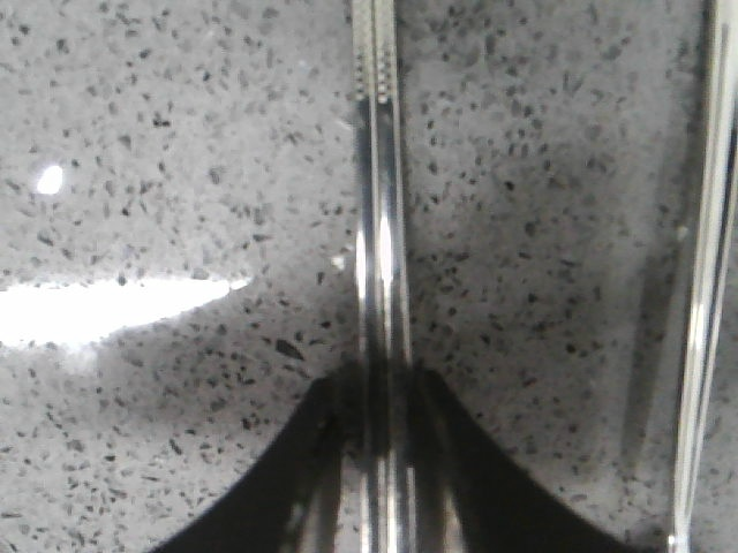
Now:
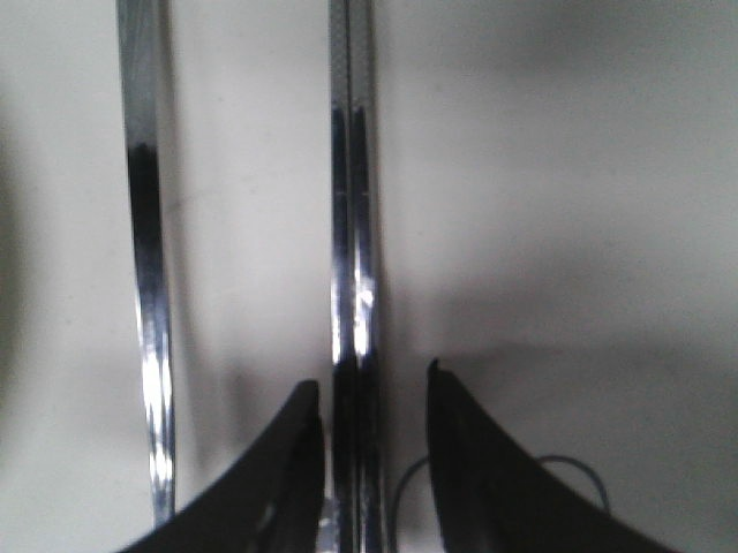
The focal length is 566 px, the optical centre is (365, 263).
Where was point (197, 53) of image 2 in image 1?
out of view
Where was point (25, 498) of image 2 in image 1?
out of view
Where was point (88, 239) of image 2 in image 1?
out of view
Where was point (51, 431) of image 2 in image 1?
out of view
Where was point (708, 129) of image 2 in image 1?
out of view
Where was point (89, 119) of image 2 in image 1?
out of view
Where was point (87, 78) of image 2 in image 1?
out of view
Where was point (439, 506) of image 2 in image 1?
on the gripper
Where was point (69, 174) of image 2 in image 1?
out of view
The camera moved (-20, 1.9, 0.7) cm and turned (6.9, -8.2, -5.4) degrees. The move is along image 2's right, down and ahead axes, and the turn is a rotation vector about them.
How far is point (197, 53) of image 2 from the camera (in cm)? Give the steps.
Match in image 1: out of view, so can't triangulate
Estimated depth ≈ 12.6 cm
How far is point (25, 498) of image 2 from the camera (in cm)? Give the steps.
Match in image 1: out of view, so can't triangulate
Estimated depth ≈ 13.9 cm
